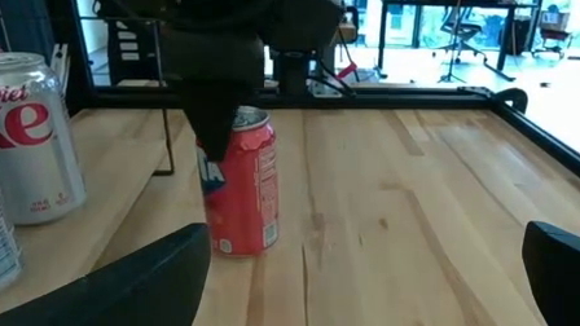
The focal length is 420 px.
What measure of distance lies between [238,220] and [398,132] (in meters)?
0.389

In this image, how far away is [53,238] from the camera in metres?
0.338

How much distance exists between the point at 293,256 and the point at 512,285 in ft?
0.632

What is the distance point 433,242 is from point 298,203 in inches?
5.95

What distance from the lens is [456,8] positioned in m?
3.676

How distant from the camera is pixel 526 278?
0.345 metres

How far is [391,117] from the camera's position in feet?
2.402

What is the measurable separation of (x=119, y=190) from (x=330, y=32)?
0.243 m

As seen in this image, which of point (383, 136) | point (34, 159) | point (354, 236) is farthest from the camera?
point (383, 136)

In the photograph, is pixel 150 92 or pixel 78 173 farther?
pixel 150 92

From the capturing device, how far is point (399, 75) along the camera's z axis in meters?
3.450

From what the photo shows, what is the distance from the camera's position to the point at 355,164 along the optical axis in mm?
556

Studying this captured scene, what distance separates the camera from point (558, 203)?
45.4cm

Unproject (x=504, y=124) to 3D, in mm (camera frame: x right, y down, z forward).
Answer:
(372, -67, 695)

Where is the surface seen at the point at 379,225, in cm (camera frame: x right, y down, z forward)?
(9.4, 6.5, 42.6)

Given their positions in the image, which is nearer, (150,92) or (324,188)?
(324,188)

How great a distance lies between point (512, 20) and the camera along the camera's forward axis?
144.41 inches

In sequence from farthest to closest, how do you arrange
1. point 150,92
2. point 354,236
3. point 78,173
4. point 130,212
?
point 150,92
point 130,212
point 354,236
point 78,173

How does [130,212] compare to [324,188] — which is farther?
[324,188]

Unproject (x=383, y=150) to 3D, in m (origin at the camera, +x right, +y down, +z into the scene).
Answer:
(0.138, -0.018, 0.601)

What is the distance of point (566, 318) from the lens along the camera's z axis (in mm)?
83

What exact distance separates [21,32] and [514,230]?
69.5 centimetres

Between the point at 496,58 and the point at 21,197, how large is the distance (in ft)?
14.265
